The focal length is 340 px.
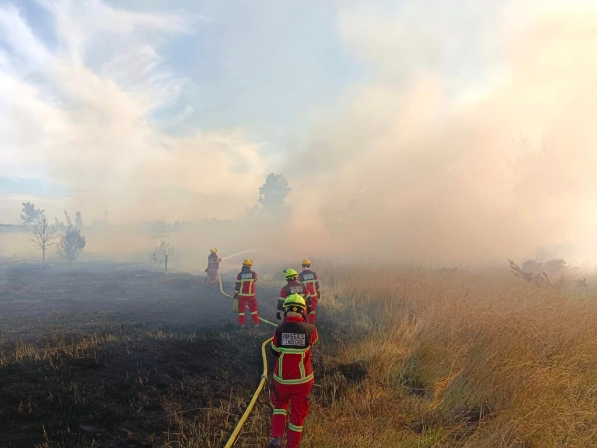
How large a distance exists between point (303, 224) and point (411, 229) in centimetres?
1615

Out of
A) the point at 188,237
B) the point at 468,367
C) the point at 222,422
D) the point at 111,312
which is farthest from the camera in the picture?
the point at 188,237

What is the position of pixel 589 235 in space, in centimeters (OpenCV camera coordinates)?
(2216, 87, 2622)

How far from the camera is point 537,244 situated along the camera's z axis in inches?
1109

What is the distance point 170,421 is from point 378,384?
347 cm

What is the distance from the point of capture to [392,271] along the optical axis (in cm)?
1556

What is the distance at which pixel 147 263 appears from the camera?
38.6m

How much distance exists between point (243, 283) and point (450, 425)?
22.7ft

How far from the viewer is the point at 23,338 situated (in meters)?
9.22

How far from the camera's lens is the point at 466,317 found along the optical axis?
7.76m

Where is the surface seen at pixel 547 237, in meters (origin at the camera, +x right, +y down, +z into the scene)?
(20.58, 1.09, 28.45)

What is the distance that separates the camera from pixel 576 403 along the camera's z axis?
499cm

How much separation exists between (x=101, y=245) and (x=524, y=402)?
209 feet

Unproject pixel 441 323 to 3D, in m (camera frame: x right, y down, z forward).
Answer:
(3.22, 2.25, 7.77)

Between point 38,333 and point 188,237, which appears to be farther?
point 188,237

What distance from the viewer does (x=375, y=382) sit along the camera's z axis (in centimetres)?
621

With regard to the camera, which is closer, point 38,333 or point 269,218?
point 38,333

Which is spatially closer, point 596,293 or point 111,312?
point 596,293

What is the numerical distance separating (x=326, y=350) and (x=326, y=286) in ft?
28.2

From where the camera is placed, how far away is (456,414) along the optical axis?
16.9 ft

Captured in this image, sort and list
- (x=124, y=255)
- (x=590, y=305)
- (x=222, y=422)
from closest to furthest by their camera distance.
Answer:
(x=222, y=422) < (x=590, y=305) < (x=124, y=255)

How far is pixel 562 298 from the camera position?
9195 mm

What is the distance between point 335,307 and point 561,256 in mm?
21749
